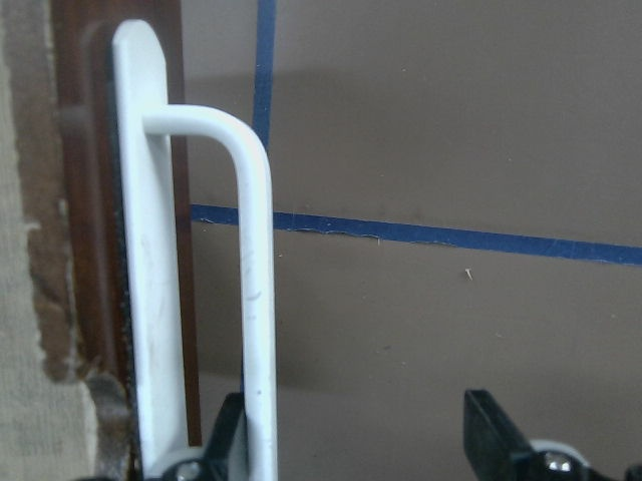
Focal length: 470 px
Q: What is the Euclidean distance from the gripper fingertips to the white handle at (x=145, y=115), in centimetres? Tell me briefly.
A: roughly 11.5 cm
